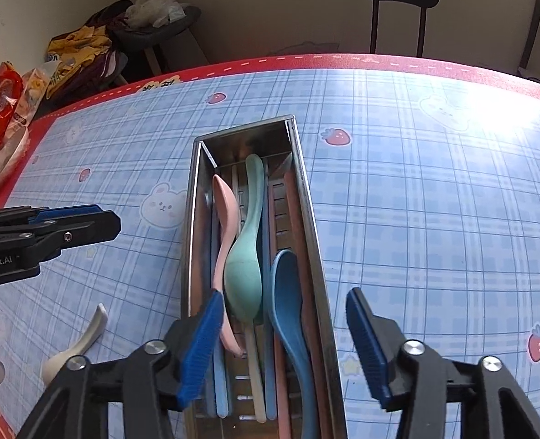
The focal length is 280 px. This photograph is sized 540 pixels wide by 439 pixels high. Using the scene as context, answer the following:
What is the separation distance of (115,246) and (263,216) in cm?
17.0

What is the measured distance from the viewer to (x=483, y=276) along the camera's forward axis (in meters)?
0.173

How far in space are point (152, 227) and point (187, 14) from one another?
91.8cm

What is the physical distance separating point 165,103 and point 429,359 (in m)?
0.442

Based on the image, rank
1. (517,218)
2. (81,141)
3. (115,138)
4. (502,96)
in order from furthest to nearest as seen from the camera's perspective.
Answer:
(81,141) → (115,138) → (502,96) → (517,218)

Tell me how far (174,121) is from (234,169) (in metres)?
0.149

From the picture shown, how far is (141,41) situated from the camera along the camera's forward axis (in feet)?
2.481

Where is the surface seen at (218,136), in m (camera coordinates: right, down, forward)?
(-0.049, -0.078, 0.254)

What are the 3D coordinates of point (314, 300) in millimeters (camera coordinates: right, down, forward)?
(27, 49, 164)

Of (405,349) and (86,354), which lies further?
(86,354)

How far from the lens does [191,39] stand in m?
0.966

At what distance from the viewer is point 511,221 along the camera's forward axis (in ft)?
0.607

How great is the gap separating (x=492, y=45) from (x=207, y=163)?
4.137ft

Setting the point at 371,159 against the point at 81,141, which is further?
the point at 81,141

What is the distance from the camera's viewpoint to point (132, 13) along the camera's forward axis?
74.3 centimetres

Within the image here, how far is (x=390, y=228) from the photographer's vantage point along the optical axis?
0.702ft

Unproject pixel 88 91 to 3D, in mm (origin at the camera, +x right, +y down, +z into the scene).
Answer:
(-563, -389, 664)

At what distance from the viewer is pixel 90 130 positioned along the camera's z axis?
0.422 meters

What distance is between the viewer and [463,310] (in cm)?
16.6

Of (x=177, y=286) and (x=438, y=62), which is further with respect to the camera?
(x=438, y=62)

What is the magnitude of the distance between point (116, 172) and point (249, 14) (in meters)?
0.939

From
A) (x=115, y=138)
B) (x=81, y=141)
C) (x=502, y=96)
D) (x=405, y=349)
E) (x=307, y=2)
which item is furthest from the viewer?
(x=307, y=2)

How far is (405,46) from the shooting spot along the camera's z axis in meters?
0.854
